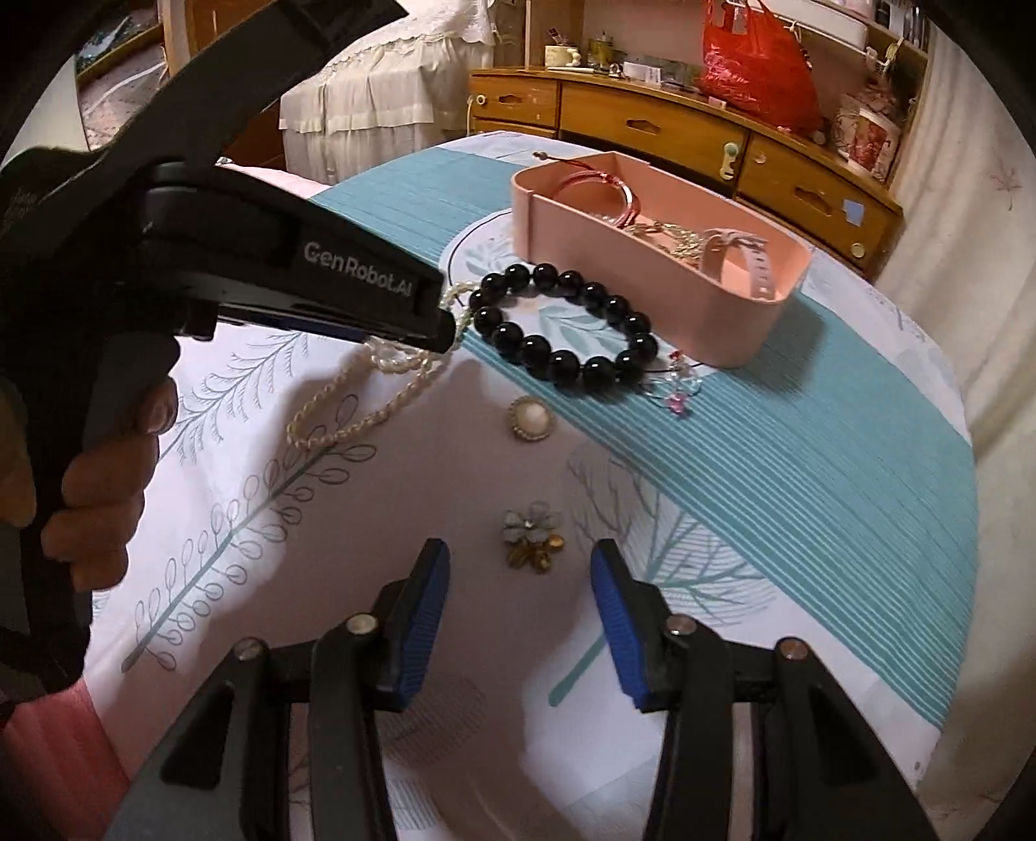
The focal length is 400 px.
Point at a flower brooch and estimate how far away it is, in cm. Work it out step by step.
Location: (532, 537)
Edge pixels: (507, 548), (558, 532)
Size in the image = √((558 − 507)² + (548 − 532)²) = 53 px
Physical size ≈ 1.9 cm
Depth = focal length × physical size ÷ size in the image = 400 × 1.9 ÷ 53 = 14.3 cm
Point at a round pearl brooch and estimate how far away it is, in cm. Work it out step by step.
Location: (531, 420)
Edge pixels: (510, 429), (548, 410)
Size in the image = √((548 − 510)² + (429 − 410)²) = 42 px
Physical size ≈ 1.8 cm
Depth = focal length × physical size ÷ size in the image = 400 × 1.8 ÷ 42 = 17.1 cm
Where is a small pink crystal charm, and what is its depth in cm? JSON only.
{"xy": [676, 388], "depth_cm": 17.4}
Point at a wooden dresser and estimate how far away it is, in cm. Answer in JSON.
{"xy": [647, 123], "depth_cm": 64.4}
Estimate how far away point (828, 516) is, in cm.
13.8
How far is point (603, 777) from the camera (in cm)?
9.1
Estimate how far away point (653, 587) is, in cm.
9.3
